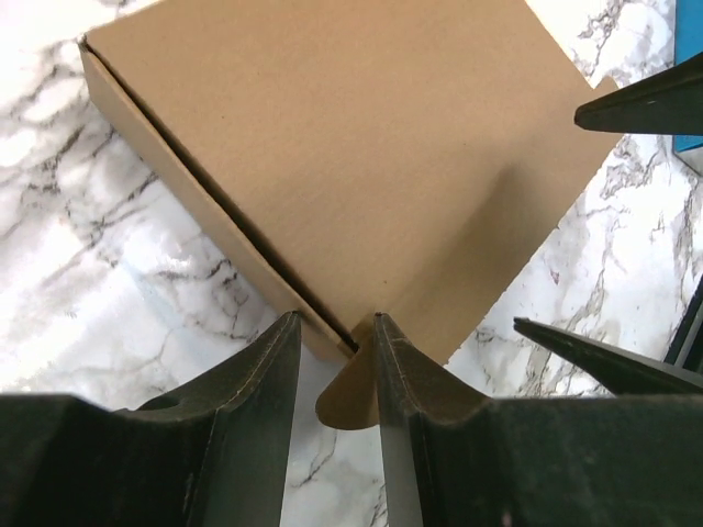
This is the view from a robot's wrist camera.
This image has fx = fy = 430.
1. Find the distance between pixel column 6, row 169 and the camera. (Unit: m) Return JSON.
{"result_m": 0.142}
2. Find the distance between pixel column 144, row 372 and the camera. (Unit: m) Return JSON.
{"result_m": 0.151}
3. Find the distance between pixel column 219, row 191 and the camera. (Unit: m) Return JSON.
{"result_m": 0.141}
